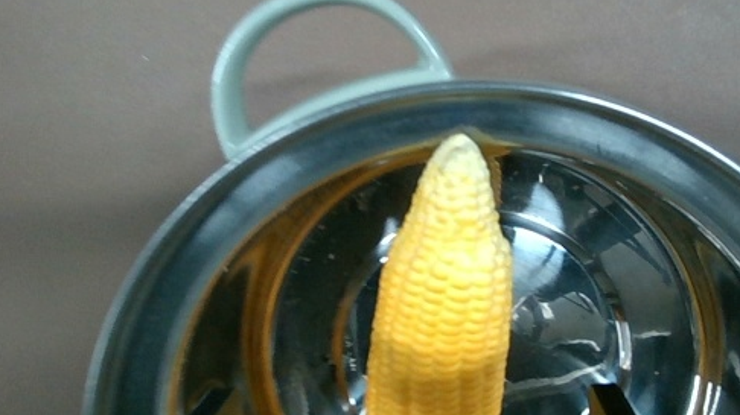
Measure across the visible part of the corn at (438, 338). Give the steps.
Real size ~ 4.0 cm
Endpoints: (372, 331), (508, 347)
Size in the image = sqrt((508 - 372)**2 + (347 - 331)**2) = 137 px
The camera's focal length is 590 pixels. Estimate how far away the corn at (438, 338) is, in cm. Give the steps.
Distance from the camera = focal length * real size / size in the image = 590 * 4.0 / 137 = 17.2 cm
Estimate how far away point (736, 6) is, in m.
0.274
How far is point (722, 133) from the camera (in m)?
0.282
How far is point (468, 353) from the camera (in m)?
0.165
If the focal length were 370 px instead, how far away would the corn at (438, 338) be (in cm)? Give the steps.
Distance from the camera = focal length * real size / size in the image = 370 * 4.0 / 137 = 10.8 cm
